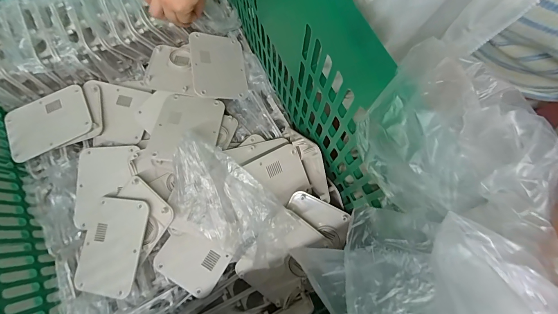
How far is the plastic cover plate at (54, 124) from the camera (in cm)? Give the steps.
Opposite edges: (7, 140), (89, 108)
Actual size ≈ 14.2 cm
Size in pixels = √((89 − 7)² + (140 − 108)²) = 88 px
Focal length ≈ 290 px
Depth = focal length × actual size ÷ size in pixels = 290 × 14.2 ÷ 88 = 46.8 cm
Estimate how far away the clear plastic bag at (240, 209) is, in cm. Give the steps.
Opposite edges: (173, 161), (287, 254)
Actual size ≈ 20.8 cm
Size in pixels = √((287 − 173)² + (254 − 161)²) = 147 px
Depth = focal length × actual size ÷ size in pixels = 290 × 20.8 ÷ 147 = 41.0 cm
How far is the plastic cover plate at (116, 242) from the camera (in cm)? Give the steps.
Opposite edges: (124, 198), (100, 295)
Actual size ≈ 14.1 cm
Size in pixels = √((124 − 100)² + (295 − 198)²) = 100 px
Depth = focal length × actual size ÷ size in pixels = 290 × 14.1 ÷ 100 = 40.9 cm
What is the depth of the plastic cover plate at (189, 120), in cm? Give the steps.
Opposite edges: (150, 135), (218, 135)
Actual size ≈ 10.9 cm
Size in pixels = 218 − 150 = 68 px
Depth = focal length × actual size ÷ size in pixels = 290 × 10.9 ÷ 68 = 46.5 cm
